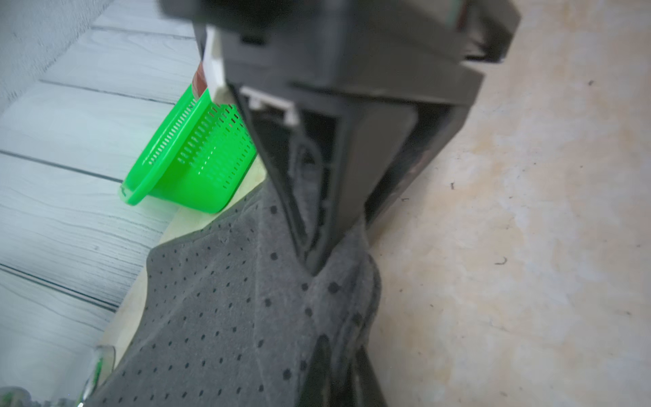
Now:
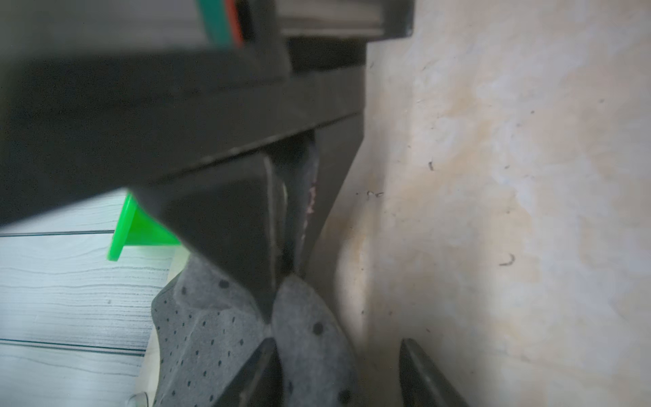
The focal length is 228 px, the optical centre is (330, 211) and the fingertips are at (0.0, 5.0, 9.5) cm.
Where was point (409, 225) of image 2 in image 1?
[427, 226]
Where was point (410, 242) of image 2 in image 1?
[426, 239]
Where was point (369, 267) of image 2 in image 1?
[387, 254]
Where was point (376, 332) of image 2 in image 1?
[386, 304]
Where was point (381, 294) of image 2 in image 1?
[395, 275]
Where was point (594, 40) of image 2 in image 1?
[583, 125]
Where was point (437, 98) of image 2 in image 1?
[465, 137]
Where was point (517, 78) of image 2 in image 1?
[528, 138]
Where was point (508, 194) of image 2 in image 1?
[508, 216]
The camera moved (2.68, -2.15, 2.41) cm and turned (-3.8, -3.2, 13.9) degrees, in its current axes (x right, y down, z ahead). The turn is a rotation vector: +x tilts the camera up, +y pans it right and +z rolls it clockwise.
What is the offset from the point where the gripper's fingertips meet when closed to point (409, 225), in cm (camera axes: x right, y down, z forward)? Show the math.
Same point in image 1: (427, 226)
Lens distortion: small
With the camera's turn undone = (427, 226) rotated by (3.8, 3.2, -13.9) degrees = (441, 185)
Disparity in y = 185 - 225 = -40 px
Pixels from centre = 185 - 211 = -26 px
Depth = (focal length × move down - pixels from centre × move ahead) / disparity = (228 × (-2.15) - (-26) × 2.41) / (-40) = (-490.2 - (-62.66)) / (-40) = -427.54 / (-40) = 10.7 cm
Right of the camera = (x - centre x) × depth / focal length = (409 - 330) × 10.7 / 228 = 3.7 cm
Down from the camera = (y - centre y) × depth / focal length = (225 - 211) × 10.7 / 228 = 0.7 cm
Offset = (right, down, depth) - fingertips = (3.7, 0.7, 10.7) - (0.0, 5.0, 9.5) = (3.7, -4.3, 1.2) cm
Would the fingertips close on that exact spot? no
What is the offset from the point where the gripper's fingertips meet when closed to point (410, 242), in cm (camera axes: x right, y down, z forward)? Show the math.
Same point in image 1: (426, 239)
Lens distortion: small
With the camera's turn undone = (426, 239) rotated by (3.8, 3.2, -13.9) degrees = (443, 198)
Disparity in y = 198 - 242 = -44 px
Pixels from centre = 198 - 211 = -13 px
Depth = (focal length × move down - pixels from centre × move ahead) / disparity = (228 × (-2.15) - (-13) × 2.41) / (-44) = (-490.2 - (-31.33)) / (-44) = -458.87 / (-44) = 10.4 cm
Right of the camera = (x - centre x) × depth / focal length = (410 - 330) × 10.4 / 228 = 3.6 cm
Down from the camera = (y - centre y) × depth / focal length = (242 - 211) × 10.4 / 228 = 1.4 cm
Offset = (right, down, depth) - fingertips = (3.6, 1.4, 10.4) - (0.0, 5.0, 9.5) = (3.6, -3.6, 0.9) cm
Would the fingertips close on that exact spot? no
